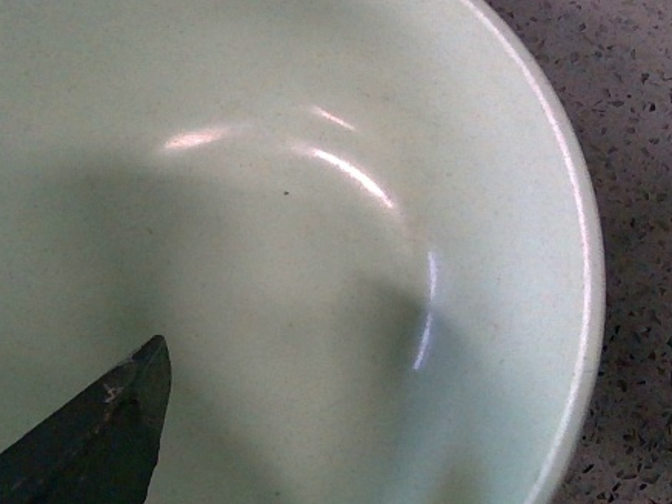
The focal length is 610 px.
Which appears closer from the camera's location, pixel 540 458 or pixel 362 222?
pixel 540 458

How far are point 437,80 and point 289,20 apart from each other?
35 mm

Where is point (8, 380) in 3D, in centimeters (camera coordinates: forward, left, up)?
(13.1, 6.8, -2.7)

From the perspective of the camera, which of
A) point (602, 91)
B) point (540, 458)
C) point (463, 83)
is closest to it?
point (540, 458)

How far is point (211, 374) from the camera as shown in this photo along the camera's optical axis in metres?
0.148

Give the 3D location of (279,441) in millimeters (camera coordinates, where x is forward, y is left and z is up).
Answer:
(143, 13, -43)

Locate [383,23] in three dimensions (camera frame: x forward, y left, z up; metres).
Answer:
(0.114, -0.009, 0.043)

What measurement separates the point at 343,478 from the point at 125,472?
2.50 inches

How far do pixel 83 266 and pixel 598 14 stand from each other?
14.8cm

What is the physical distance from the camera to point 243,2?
0.123 meters

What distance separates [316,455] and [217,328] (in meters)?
0.038

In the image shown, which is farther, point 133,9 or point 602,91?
point 602,91

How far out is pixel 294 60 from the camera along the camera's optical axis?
0.133m

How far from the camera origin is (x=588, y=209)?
0.089 metres

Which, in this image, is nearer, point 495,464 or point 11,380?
point 495,464

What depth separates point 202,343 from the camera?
150 mm

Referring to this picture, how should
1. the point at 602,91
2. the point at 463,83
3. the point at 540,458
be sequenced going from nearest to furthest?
the point at 540,458, the point at 463,83, the point at 602,91

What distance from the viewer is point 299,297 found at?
0.149m

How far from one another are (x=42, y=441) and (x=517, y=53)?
0.086 m

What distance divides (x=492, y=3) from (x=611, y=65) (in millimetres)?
36

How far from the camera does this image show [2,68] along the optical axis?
4.73 inches

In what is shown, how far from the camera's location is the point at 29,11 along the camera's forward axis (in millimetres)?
116

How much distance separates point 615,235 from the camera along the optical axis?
5.74 inches
